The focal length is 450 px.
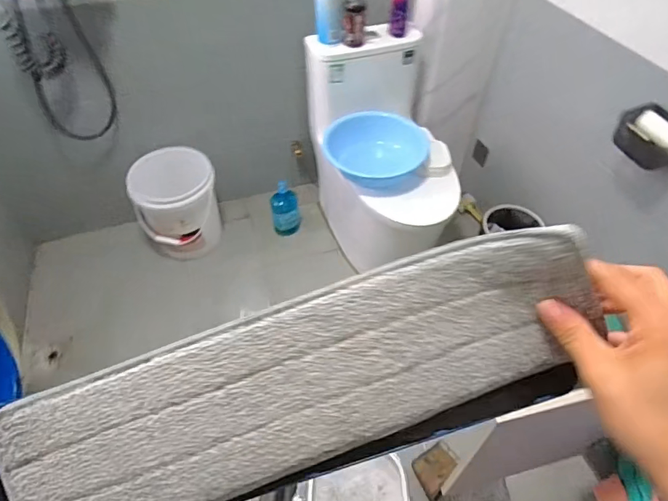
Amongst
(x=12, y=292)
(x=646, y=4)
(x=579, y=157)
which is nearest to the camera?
(x=646, y=4)

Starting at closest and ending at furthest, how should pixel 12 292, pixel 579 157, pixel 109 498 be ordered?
pixel 109 498 < pixel 579 157 < pixel 12 292

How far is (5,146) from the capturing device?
4.346 feet

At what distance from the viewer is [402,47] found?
1418 mm

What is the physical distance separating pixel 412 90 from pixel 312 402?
146.7cm

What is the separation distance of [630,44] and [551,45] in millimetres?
198

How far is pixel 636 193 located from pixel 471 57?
2.219 ft

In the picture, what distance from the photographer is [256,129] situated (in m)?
1.641

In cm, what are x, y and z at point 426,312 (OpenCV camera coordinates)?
(6.4, 4.3, 31.1)

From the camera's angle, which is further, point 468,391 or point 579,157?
point 579,157

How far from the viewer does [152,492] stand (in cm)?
29.1

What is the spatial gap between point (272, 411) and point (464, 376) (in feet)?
0.440

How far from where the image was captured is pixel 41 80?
120.3 centimetres

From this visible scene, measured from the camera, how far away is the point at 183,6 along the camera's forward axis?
1317mm

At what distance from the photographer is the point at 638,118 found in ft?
3.500

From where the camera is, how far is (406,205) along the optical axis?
135.0 centimetres

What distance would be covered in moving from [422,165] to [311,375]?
3.787 ft

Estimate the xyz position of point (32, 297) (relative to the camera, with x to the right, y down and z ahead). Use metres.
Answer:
(-0.967, 0.151, 1.441)

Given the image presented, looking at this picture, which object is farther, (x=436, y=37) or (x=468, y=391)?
(x=436, y=37)

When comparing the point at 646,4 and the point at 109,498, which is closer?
the point at 109,498

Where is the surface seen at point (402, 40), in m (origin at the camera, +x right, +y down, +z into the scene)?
(0.215, -0.654, 1.400)

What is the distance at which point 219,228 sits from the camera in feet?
5.400

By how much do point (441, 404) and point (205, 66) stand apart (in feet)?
4.678
